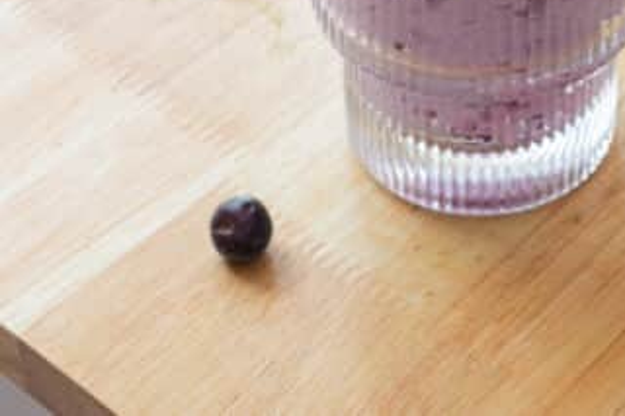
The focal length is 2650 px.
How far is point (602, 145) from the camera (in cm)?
63.7
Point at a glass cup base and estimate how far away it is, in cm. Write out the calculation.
Position in the image: (481, 141)
Endpoints: (350, 143), (612, 139)
Apparent span = √((612 - 350)² + (143 - 139)²) = 262 px
Physical span ≈ 6.1 cm
Distance from the camera = focal length · physical span / apparent span = 2650 · 6.1 / 262 = 61.7 cm
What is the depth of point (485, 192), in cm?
62.4
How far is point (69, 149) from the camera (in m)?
0.64
